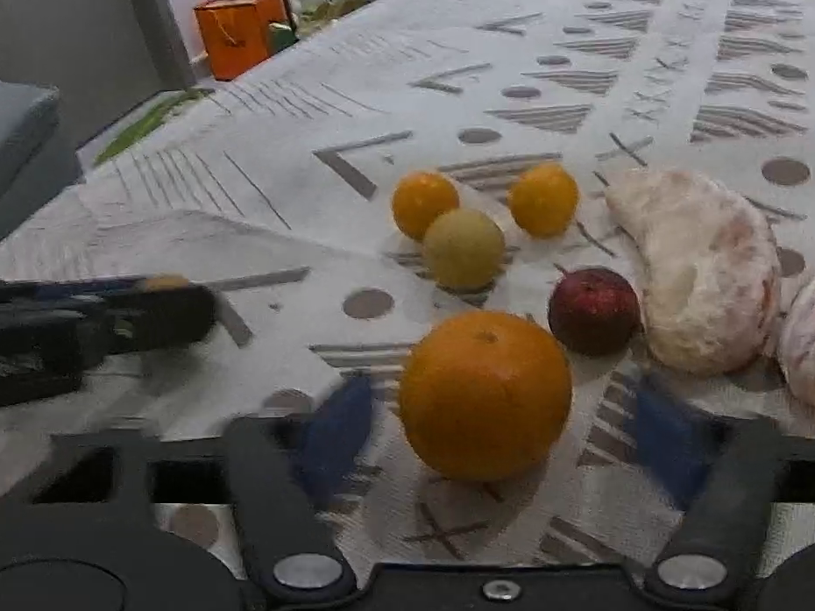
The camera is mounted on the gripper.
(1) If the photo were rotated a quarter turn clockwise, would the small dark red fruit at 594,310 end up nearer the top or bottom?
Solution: Bottom.
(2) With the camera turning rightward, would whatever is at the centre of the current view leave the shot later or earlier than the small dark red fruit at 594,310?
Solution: Earlier.
